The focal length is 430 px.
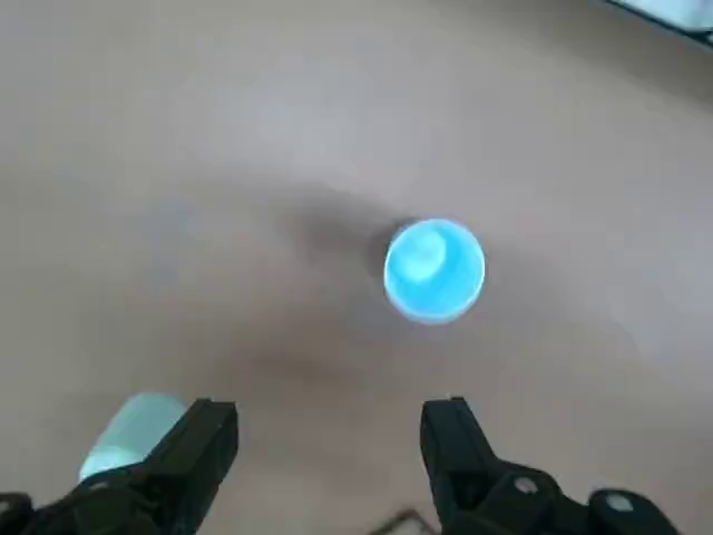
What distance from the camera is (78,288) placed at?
409 mm

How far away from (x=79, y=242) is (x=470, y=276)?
1.171ft

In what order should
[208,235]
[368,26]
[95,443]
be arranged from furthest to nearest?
[95,443] > [208,235] > [368,26]

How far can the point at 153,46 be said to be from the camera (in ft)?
1.20

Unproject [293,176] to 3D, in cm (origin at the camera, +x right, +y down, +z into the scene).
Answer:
(-6.1, -8.7, 39.3)

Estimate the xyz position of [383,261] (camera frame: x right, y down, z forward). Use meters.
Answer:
(0.023, -0.010, 0.412)

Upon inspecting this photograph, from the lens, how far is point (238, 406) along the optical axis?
439mm

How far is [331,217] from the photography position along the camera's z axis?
1.320ft

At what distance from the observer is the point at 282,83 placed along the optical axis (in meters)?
0.38

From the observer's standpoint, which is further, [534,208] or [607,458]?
[607,458]

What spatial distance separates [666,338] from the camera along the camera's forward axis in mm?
437

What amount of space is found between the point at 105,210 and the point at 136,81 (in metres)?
0.12

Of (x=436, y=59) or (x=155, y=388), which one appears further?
(x=155, y=388)

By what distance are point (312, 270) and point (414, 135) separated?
15.6 centimetres

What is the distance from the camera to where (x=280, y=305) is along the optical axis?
0.42 meters

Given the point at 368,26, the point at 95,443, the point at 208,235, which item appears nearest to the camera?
the point at 368,26

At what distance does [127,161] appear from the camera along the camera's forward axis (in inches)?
15.20

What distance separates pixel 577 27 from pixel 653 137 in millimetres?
123

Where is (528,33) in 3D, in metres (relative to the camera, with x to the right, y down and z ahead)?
(0.147, -0.208, 0.373)

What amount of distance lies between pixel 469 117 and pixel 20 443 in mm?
551

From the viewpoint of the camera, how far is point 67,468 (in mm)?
449

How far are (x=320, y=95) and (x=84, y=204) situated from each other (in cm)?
23.8

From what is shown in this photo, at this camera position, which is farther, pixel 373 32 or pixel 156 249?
pixel 156 249
